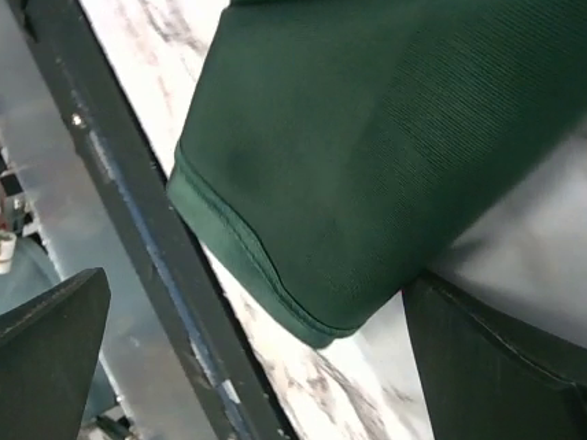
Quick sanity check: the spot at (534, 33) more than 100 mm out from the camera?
No
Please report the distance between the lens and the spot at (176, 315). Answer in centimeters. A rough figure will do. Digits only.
36
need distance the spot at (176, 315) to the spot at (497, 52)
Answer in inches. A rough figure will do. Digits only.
12
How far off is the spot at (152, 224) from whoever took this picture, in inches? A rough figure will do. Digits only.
13
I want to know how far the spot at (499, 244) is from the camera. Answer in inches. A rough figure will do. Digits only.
5
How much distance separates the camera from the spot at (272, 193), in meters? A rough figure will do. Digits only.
0.15
